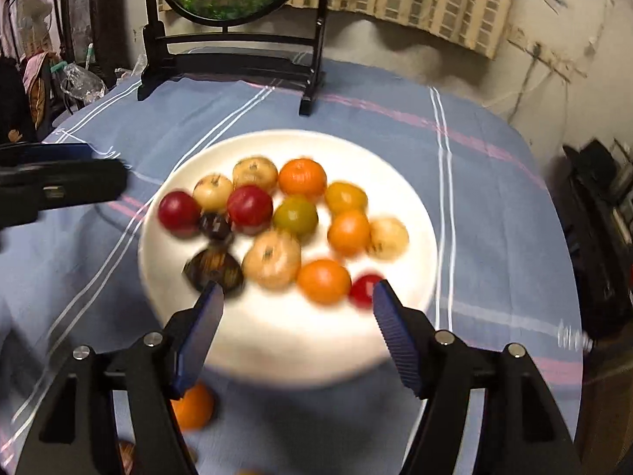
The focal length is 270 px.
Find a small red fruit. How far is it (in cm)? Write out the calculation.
Position in the image: (362, 288)
Edges: (357, 307), (371, 272)
Size in the image = √((371 − 357)² + (307 − 272)²) = 38 px
True size ≈ 2.8 cm
Depth = focal length × true size / size in the image = 270 × 2.8 / 38 = 19.9 cm
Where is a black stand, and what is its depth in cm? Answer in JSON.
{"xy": [163, 66], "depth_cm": 44.5}
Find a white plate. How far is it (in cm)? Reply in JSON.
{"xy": [280, 339], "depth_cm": 18.2}
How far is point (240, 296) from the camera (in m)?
0.202
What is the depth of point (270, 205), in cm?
22.1
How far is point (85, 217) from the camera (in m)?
0.228
